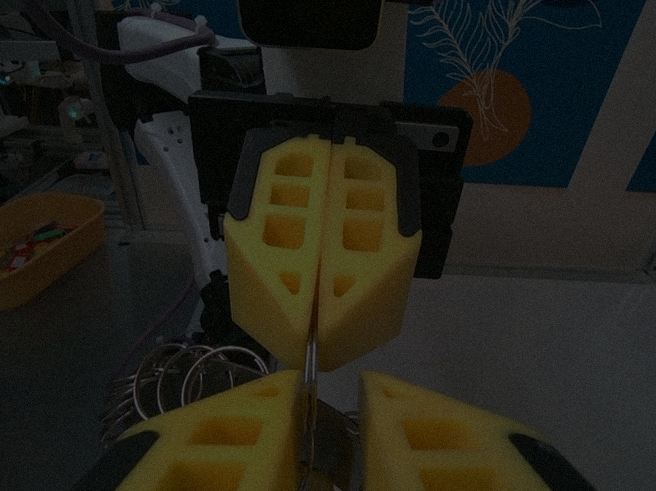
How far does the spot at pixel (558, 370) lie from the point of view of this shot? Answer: 540 mm.
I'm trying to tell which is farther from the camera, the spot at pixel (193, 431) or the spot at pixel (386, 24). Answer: The spot at pixel (386, 24).
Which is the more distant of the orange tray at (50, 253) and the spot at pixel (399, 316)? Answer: The orange tray at (50, 253).
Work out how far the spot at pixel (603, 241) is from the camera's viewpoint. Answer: 795 mm.
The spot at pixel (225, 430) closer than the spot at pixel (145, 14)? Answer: Yes.
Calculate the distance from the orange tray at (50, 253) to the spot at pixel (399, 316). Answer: 640 mm.
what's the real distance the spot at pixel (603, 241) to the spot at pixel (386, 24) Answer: 852 mm.
